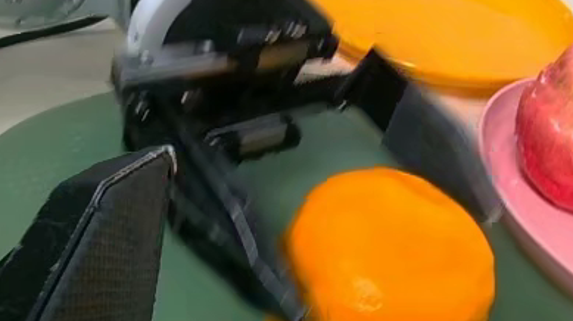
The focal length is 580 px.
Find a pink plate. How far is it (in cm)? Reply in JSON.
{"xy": [567, 245], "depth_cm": 24.3}
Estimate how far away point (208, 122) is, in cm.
18.9
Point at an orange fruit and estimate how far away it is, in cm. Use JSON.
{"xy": [391, 261], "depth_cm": 15.6}
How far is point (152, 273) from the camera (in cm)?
9.0
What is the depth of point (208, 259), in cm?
15.5
